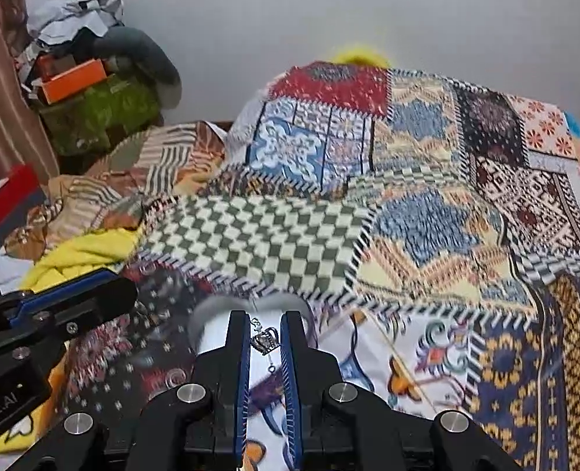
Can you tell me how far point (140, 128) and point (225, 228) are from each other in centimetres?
143.7

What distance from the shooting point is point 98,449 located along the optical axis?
0.194 feet

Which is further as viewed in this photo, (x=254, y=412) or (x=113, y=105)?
(x=113, y=105)

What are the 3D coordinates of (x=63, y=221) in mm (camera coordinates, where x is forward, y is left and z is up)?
(758, 549, 34)

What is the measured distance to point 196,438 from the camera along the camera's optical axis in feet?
0.216

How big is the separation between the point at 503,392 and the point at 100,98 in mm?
1610

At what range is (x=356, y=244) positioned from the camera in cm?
32.3

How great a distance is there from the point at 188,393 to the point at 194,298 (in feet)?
0.888

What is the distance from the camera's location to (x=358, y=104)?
672 millimetres

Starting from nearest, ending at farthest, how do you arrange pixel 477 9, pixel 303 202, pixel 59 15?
pixel 303 202, pixel 477 9, pixel 59 15

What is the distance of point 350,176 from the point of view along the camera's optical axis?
58.1 cm

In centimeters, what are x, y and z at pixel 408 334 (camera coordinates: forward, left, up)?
(26.4, -9.3, -7.6)

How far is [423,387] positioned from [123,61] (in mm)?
1635

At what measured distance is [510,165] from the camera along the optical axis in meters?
0.562

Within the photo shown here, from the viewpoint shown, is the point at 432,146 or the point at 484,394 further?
the point at 432,146

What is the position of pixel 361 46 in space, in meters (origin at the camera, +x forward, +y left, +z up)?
(1.285, -0.298, 0.749)

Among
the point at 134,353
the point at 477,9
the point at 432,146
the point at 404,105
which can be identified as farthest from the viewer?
the point at 477,9

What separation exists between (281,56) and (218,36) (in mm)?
305

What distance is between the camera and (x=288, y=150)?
1.959 ft

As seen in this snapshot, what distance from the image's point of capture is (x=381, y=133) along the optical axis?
0.636 meters

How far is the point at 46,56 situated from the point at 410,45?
5.106ft

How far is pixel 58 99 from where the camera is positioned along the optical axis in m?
1.200

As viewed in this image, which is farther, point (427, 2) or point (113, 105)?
point (113, 105)
